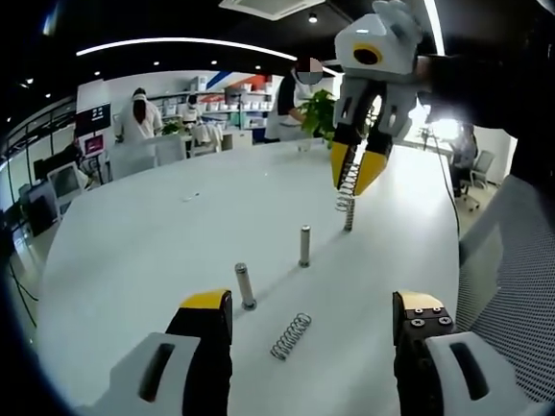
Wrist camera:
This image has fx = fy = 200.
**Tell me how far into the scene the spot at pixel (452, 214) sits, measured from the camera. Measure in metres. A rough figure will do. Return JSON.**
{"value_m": 0.37}

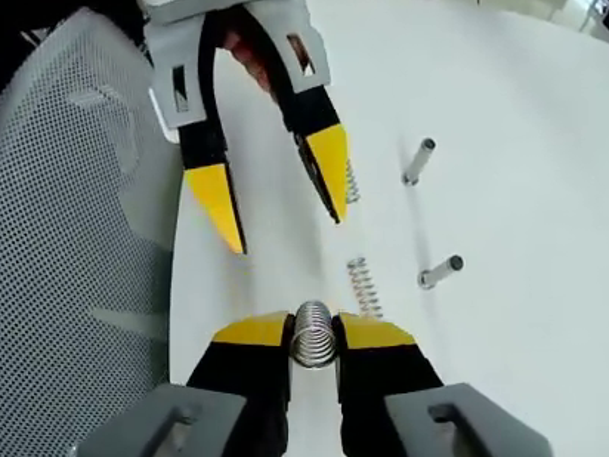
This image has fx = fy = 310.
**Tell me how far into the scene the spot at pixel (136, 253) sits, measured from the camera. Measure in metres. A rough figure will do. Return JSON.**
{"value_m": 0.26}

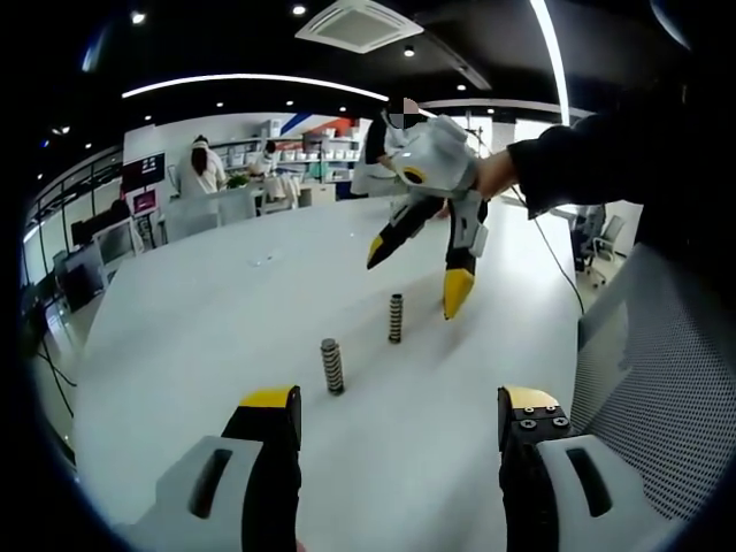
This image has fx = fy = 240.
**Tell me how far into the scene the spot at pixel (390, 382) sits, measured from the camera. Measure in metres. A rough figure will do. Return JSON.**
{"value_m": 0.22}

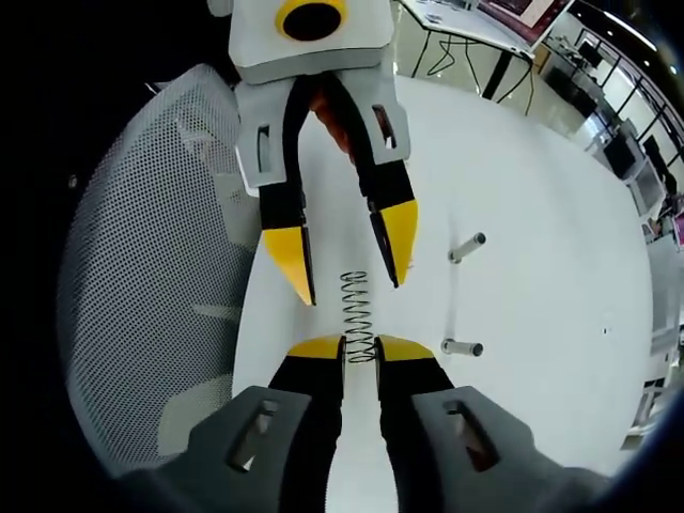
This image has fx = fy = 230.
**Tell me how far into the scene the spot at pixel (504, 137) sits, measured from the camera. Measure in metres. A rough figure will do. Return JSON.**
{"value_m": 0.34}

